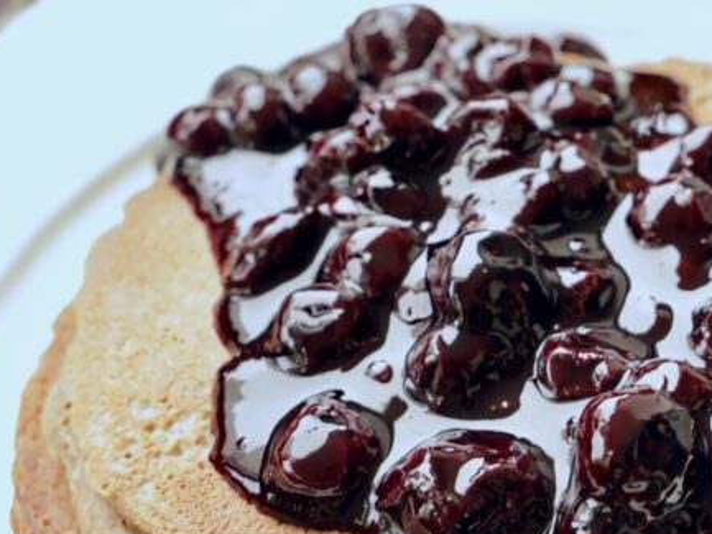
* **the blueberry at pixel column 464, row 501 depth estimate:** 279 mm
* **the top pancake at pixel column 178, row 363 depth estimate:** 313 mm
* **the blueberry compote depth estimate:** 275 mm
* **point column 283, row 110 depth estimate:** 339 mm
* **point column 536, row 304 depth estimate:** 297 mm
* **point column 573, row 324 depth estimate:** 298 mm
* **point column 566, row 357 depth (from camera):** 290 mm
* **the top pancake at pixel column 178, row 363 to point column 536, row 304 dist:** 47 mm
